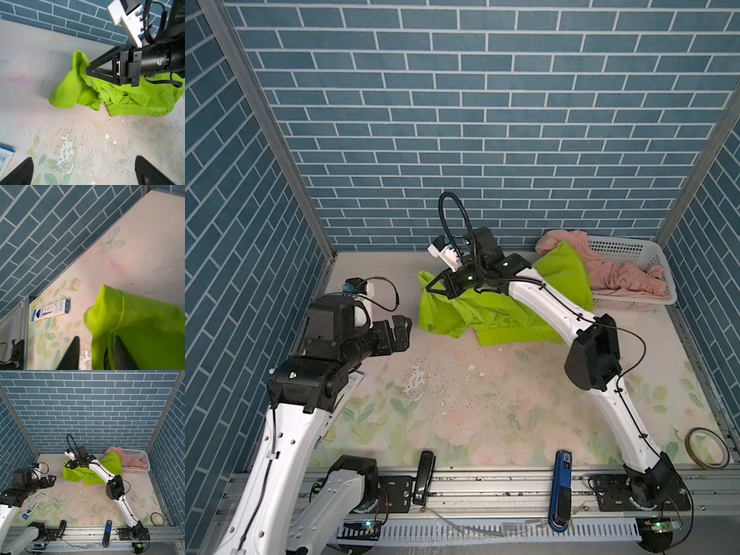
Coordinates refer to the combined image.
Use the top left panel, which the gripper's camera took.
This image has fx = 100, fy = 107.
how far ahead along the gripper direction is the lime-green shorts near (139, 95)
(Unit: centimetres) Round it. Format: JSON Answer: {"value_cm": 30}
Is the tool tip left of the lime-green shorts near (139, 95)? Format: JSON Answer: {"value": true}
